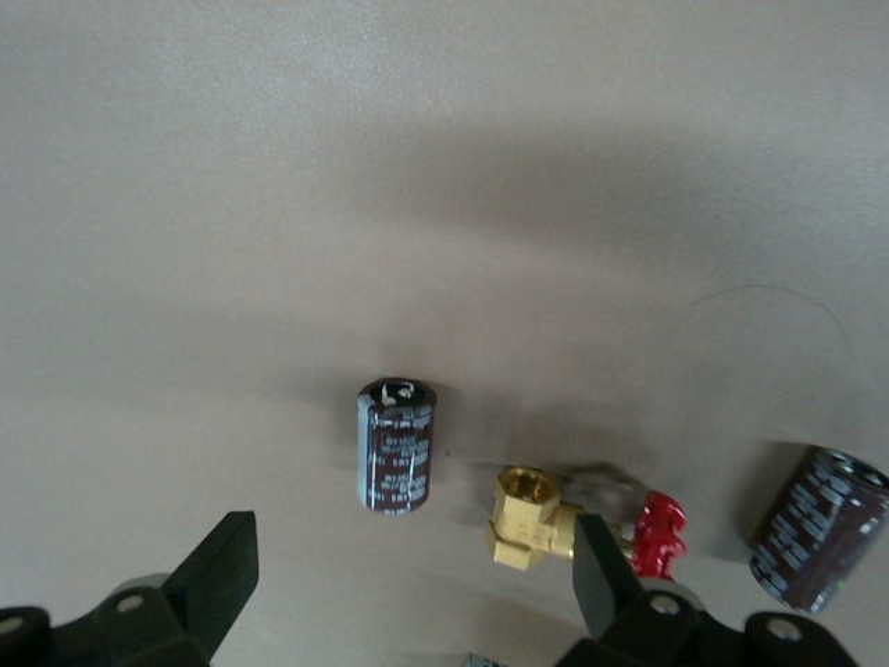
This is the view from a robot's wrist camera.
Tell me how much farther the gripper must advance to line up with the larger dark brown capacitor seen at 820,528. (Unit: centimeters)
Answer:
4.4 cm
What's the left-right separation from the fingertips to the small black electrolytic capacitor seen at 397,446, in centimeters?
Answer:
left 0.9 cm
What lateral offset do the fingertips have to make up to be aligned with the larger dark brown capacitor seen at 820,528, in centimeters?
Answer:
right 15.6 cm
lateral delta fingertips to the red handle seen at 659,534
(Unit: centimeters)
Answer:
right 8.8 cm
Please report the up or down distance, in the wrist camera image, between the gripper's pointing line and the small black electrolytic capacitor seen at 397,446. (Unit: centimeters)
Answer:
up 1.9 cm
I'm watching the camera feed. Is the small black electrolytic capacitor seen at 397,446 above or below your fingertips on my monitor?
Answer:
above
